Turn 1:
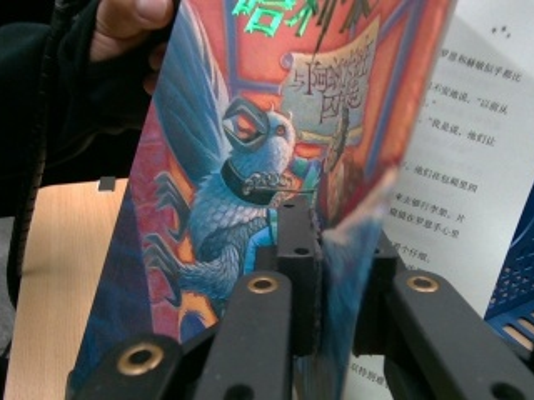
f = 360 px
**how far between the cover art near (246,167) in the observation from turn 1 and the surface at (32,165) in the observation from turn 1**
Close to 0.225 meters.

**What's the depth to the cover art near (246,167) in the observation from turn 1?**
Its depth is about 0.119 meters.

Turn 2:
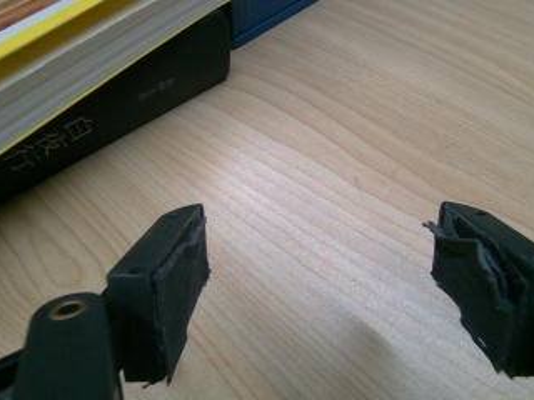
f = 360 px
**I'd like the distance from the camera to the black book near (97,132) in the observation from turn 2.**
Maybe 0.157 meters.

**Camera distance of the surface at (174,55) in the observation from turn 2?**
Looks like 0.160 meters.

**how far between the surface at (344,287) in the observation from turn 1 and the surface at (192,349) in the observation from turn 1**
approx 0.031 meters

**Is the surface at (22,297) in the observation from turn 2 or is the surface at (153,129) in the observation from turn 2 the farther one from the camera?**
The more distant is the surface at (153,129) in the observation from turn 2.

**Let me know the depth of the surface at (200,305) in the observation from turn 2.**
Roughly 0.127 meters.

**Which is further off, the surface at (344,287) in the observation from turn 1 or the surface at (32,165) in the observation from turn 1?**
That would be the surface at (32,165) in the observation from turn 1.

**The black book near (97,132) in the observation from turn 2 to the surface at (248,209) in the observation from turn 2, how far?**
Somewhere around 0.072 meters.

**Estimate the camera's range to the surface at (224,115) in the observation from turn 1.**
Maybe 0.122 meters.

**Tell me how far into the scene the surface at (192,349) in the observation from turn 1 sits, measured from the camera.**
0.060 meters or so.

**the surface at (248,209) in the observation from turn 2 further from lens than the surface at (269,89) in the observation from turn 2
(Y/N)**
N

